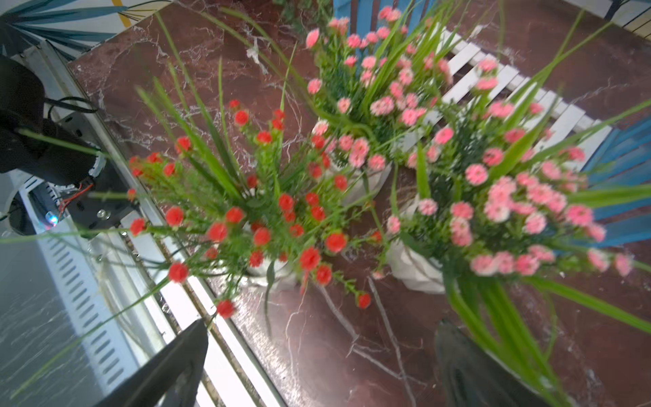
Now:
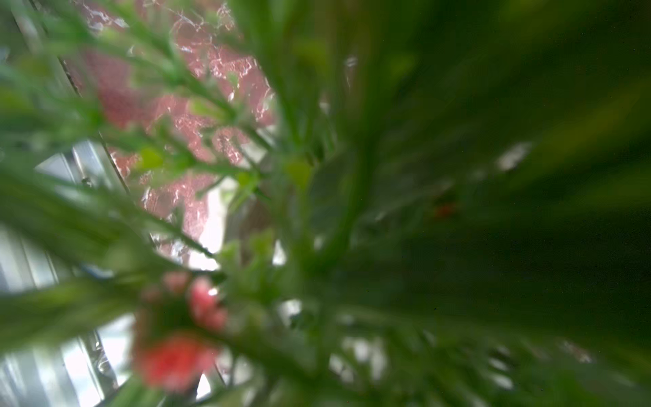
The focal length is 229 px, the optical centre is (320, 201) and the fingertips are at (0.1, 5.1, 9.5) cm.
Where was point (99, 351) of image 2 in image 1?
[163, 302]
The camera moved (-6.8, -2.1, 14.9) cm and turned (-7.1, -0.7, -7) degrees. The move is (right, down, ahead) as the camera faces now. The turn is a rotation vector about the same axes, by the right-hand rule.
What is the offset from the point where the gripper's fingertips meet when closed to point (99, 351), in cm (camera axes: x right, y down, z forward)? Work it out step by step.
Same point in image 1: (163, 302)
Lens distortion: small
Corrected for the turn = (163, 302) rotated by (7.1, 0.7, 7) degrees = (164, 251)
Parallax in y = 251 - 351 = -100 px
Pixels from centre = 251 - 201 = 50 px
Depth = (focal length * move down - pixels from centre * move ahead) / parallax = (229 * (-2.1) - 50 * 14.9) / (-100) = (-480.9 - 745) / (-100) = -1225.9 / (-100) = 12.3 cm
Right of the camera ≈ -11.9 cm
Down from the camera ≈ 7.5 cm
Offset = (right, down, depth) - fingertips = (-11.9, 7.5, 12.3) - (0.1, 5.1, 9.5) = (-12.0, 2.4, 2.8) cm
If I closed now, would that point be between the fingertips? no
